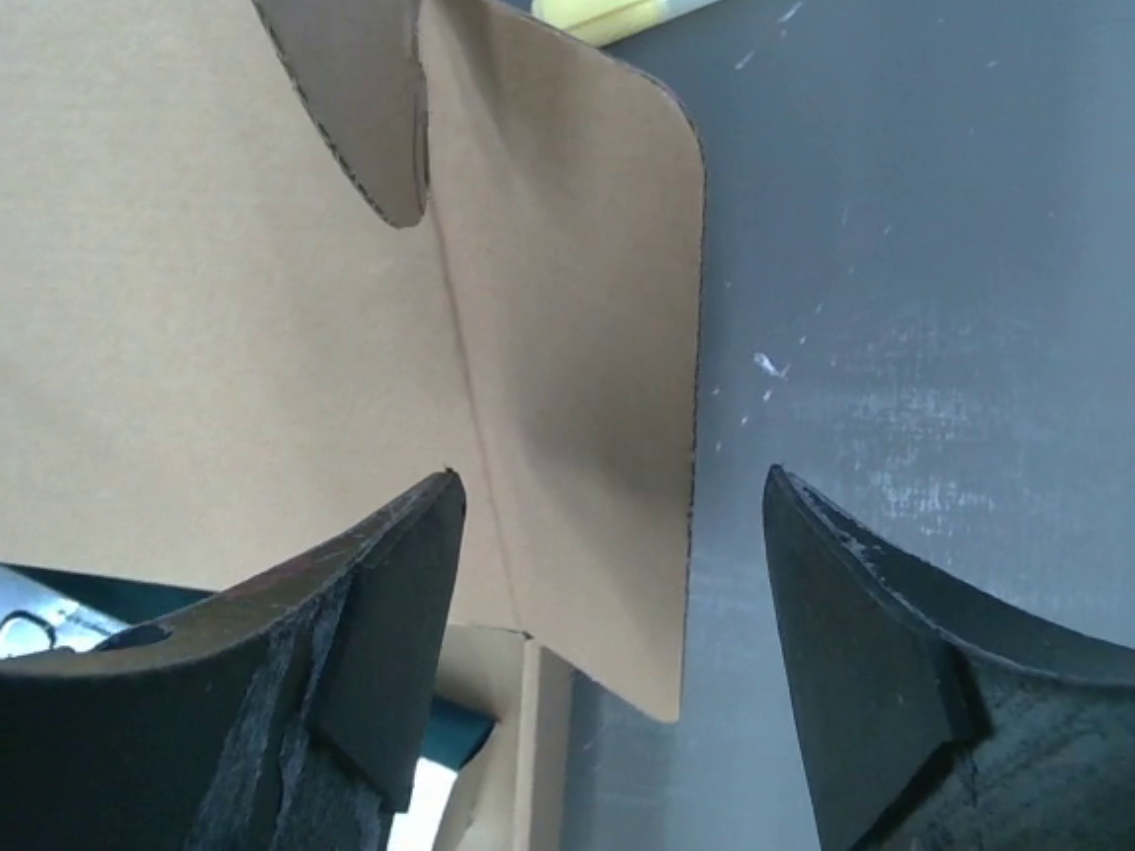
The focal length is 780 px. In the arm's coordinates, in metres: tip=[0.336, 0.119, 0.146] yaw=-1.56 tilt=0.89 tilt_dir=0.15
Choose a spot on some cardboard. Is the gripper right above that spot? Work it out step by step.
Cardboard: pixel (239, 358)
Where the gripper would land: (676, 442)
Gap right in the image: about -0.103 m
Gap up in the image: about 0.026 m
Image right, in the arm's axes = (cos(yaw), sin(yaw)) = (cos(-1.56), sin(-1.56)) = (0.011, -1.000)
Image up, in the arm's axes = (-sin(yaw), cos(yaw)) = (1.000, 0.011)
Move = gap right * image right + gap up * image up = -0.103 * (0.011, -1.000) + 0.026 * (1.000, 0.011) = (0.025, 0.103) m
New position = tip + move = (0.336, 0.119) + (0.025, 0.103) = (0.361, 0.222) m
Length of the move = sqrt(0.025^2 + 0.103^2) = 0.106 m
Lined up (within 0.02 m)? 0.106 >= 0.02, so no
